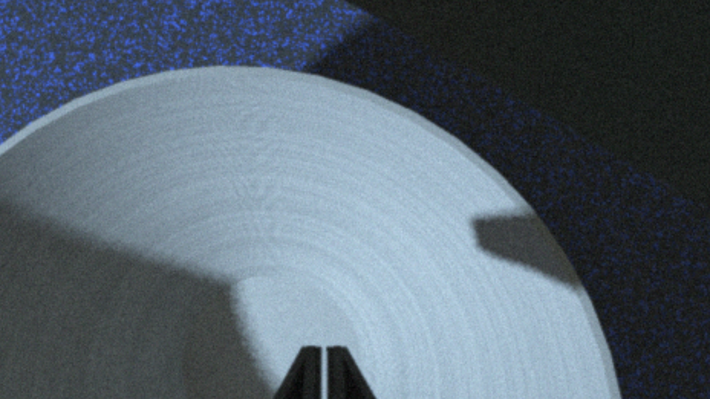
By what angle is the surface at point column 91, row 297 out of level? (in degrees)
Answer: 54 degrees
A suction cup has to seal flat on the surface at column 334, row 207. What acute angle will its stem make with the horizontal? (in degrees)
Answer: 35 degrees
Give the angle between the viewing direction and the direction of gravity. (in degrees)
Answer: 4 degrees
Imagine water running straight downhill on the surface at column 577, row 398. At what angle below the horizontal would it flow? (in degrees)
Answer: 73 degrees
